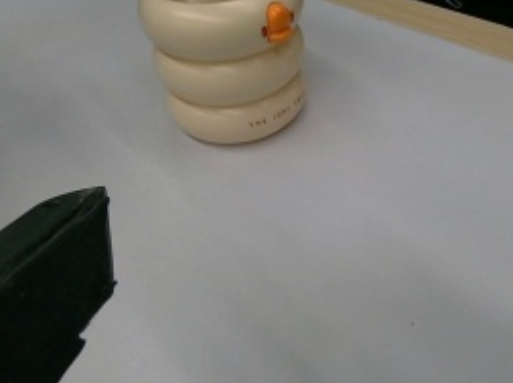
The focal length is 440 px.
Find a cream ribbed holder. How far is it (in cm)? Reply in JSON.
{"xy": [224, 31], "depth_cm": 24.5}
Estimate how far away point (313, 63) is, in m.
0.373
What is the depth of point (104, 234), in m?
0.082
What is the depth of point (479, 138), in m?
0.290
